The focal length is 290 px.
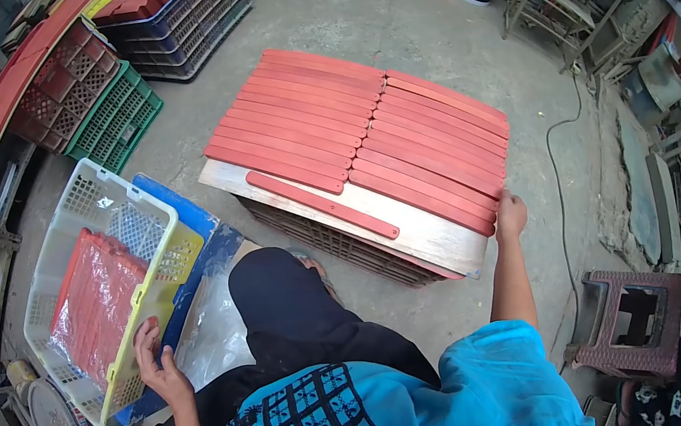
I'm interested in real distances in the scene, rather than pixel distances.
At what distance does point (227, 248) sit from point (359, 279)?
392 millimetres

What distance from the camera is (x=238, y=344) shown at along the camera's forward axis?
2.089 feet

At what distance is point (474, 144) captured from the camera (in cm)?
56.7

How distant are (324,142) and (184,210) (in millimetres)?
334

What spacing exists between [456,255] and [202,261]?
520 mm

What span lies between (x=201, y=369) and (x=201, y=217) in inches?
14.53

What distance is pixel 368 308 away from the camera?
809 millimetres

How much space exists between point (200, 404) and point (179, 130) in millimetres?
954

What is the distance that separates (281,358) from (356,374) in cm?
19.7

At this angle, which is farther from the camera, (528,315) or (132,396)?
(132,396)

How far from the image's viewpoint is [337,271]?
0.839 m

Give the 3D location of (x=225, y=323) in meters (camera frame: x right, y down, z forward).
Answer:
(-0.283, 0.269, 0.641)

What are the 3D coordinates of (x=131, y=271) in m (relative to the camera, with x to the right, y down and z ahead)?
(-0.404, 0.104, 0.451)

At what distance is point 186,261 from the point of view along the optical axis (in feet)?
1.724

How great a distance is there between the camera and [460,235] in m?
0.535

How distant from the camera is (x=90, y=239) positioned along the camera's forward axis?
1.526 ft

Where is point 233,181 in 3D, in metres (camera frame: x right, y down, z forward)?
(-0.215, -0.067, 0.562)

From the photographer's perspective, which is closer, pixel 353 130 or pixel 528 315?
pixel 528 315

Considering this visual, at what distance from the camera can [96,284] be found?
17.09 inches

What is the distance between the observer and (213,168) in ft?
1.868
